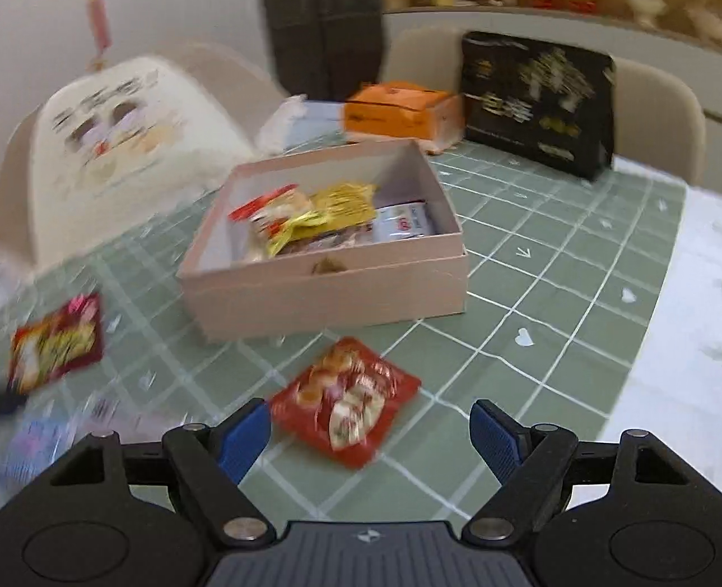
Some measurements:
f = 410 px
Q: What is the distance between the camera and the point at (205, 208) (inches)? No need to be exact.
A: 20 inches
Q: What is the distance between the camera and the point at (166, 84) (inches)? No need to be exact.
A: 21 inches
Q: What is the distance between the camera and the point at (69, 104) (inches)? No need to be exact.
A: 19 inches
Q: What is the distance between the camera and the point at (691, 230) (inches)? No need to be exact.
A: 13 inches
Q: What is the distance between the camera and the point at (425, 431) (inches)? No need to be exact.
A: 9 inches
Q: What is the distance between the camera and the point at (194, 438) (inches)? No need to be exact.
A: 3 inches
